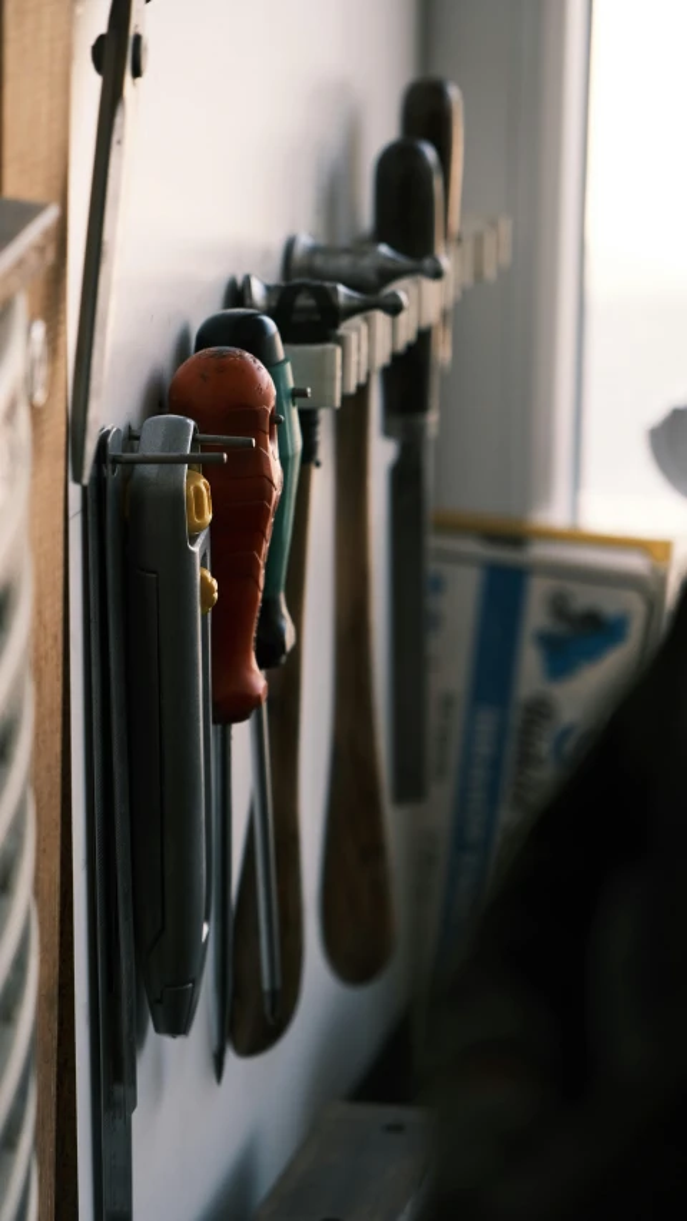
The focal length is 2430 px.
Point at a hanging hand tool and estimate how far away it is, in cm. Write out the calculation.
Pixel: (284, 700)
Opposite edges: (261, 1049), (318, 288)
Apparent size = sqrt((318 - 261)^2 + (1049 - 288)^2) = 763 px
Physical size ≈ 29.5 cm
Distance from the camera = focal length * physical size / apparent size = 2430 * 29.5 / 763 = 94.0 cm
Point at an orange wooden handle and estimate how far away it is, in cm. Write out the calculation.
Pixel: (236, 511)
Opposite edges: (231, 348), (242, 720)
Apparent size = sqrt((242 - 231)^2 + (720 - 348)^2) = 372 px
Physical size ≈ 12.5 cm
Distance from the camera = focal length * physical size / apparent size = 2430 * 12.5 / 372 = 81.7 cm
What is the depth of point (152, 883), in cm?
81.6
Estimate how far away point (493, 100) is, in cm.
124.3
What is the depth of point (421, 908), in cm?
130.5
